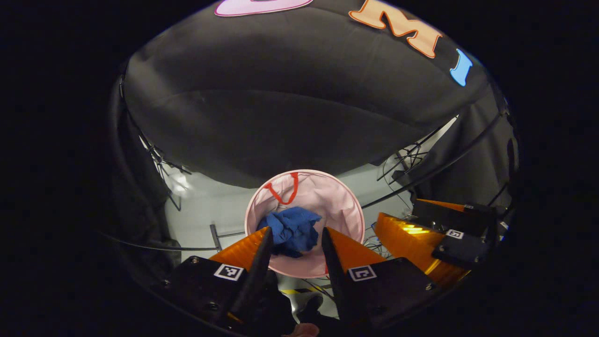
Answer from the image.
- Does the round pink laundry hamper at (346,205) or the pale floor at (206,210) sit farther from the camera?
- The pale floor, it's more distant.
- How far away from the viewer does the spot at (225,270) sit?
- Looks like 6.4 centimetres.
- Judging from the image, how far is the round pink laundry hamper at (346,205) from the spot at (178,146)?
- The distance is about 73.9 centimetres.
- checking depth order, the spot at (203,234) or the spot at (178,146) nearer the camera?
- That would be the spot at (178,146).
